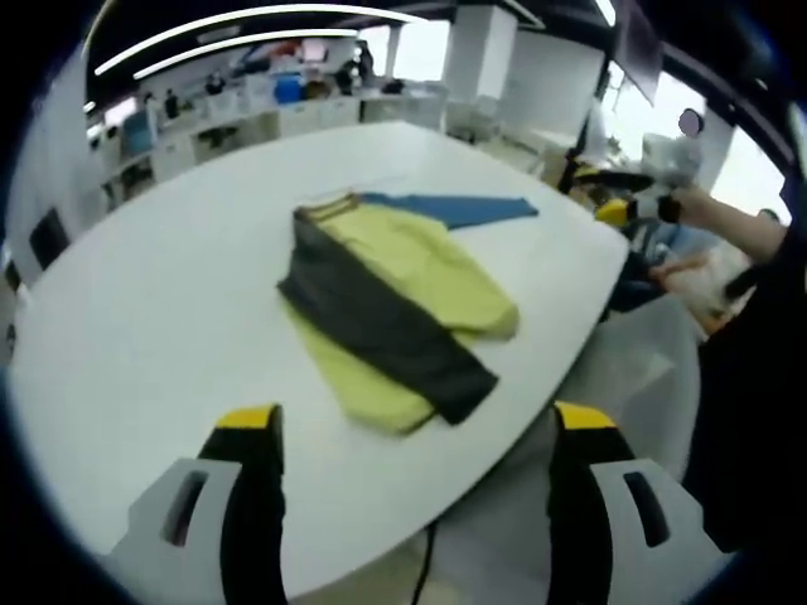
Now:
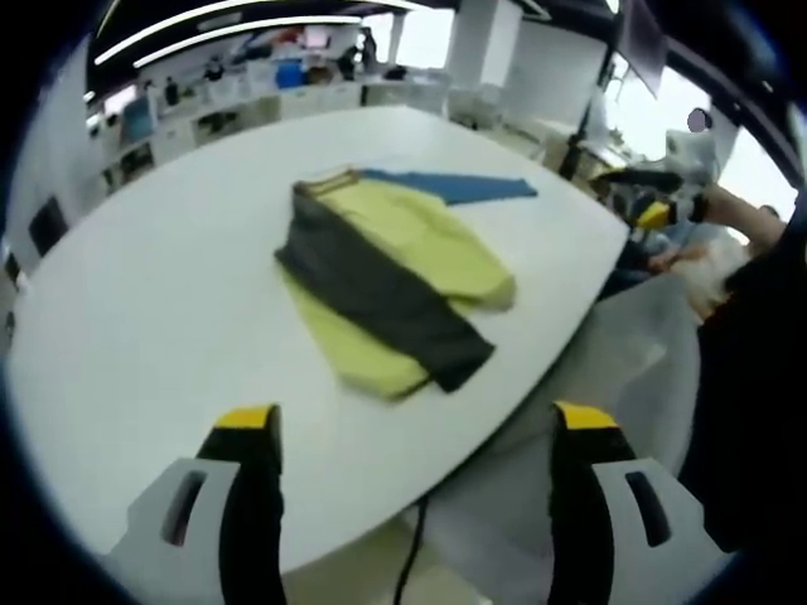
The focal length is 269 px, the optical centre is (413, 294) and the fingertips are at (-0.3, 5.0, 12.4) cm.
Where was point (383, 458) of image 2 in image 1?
[392, 489]
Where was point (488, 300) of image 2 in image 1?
[492, 331]
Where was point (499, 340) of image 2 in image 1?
[503, 371]
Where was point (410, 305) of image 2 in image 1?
[415, 339]
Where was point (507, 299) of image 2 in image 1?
[510, 329]
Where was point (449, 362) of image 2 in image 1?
[454, 395]
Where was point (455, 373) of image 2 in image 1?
[460, 406]
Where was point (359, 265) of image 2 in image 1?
[363, 297]
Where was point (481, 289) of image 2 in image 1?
[484, 320]
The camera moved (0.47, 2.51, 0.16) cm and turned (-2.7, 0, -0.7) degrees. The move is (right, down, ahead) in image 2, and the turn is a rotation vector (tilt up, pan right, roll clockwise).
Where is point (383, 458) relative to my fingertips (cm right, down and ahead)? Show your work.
Same point in image 1: (392, 489)
Lens distortion: too large to triangulate
Depth by eye ≈ 21.1 cm
Right of the camera ≈ -2.7 cm
Down from the camera ≈ 14.9 cm
Offset = (right, down, depth) - fingertips = (-2.7, 14.9, 21.1) - (-0.3, 5.0, 12.4) = (-2.4, 9.9, 8.7) cm
Is that point where the fingertips would close? no
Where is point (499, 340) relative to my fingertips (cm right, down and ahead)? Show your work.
Same point in image 1: (503, 371)
Lens distortion: too large to triangulate
Depth by eye ≈ 31.2 cm
Right of the camera ≈ 10.5 cm
Down from the camera ≈ 5.6 cm
Offset = (right, down, depth) - fingertips = (10.5, 5.6, 31.2) - (-0.3, 5.0, 12.4) = (10.8, 0.6, 18.8) cm
Is that point where the fingertips would close? no
